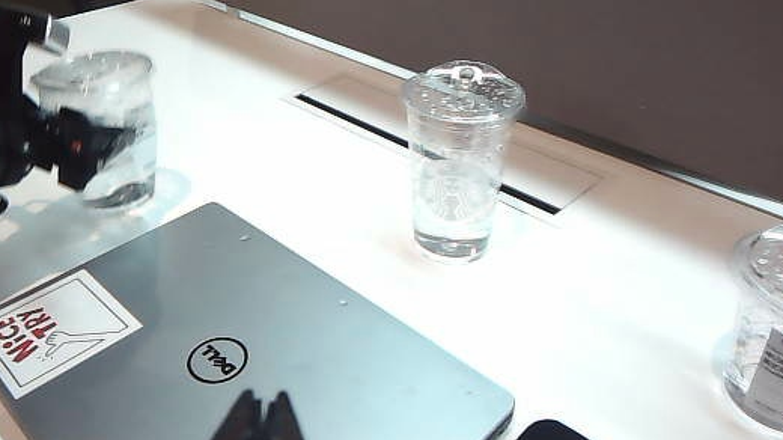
Someone behind the camera has a finger on the white sticker at (41, 336). Should I tell them to slide it left or right to reach the cup at (463, 104)?
a) right
b) left
a
Sweeping the cup at (463, 104) closer to the silver Dell laptop at (121, 360): fingers go on which side of the cup at (463, 104), right or left, in the camera view?
a) left
b) right
b
Picture a shutter sliding down over the image from the top. Which gets covered first: the white sticker at (41, 336) or the cup at (463, 104)?
a) the cup
b) the white sticker
a
If a banner gradually covered the image from the bottom up, which of the silver Dell laptop at (121, 360) or the cup at (463, 104) would be hidden first?
a) the silver Dell laptop
b) the cup
a
